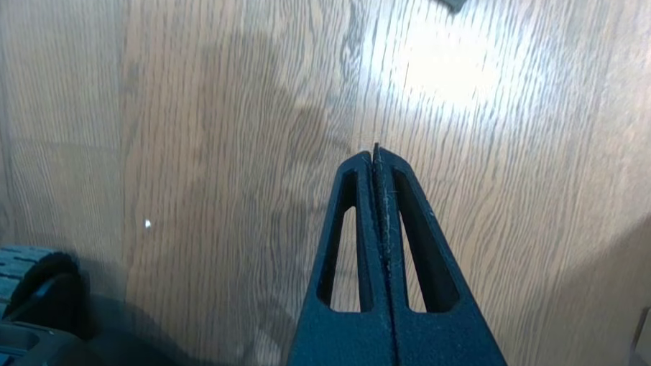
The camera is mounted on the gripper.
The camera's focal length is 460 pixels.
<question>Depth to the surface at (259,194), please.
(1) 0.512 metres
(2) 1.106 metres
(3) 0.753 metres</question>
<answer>(1) 0.512 metres</answer>
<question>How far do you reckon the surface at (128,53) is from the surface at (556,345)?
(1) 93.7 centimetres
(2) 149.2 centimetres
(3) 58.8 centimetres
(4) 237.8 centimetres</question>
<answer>(3) 58.8 centimetres</answer>
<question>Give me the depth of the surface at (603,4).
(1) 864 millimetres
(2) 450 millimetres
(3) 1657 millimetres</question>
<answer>(2) 450 millimetres</answer>
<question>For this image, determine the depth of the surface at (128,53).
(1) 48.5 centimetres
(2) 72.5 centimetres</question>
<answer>(1) 48.5 centimetres</answer>
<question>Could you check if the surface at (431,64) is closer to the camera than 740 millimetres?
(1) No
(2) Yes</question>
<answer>(2) Yes</answer>
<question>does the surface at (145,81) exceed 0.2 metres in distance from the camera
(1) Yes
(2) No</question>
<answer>(1) Yes</answer>
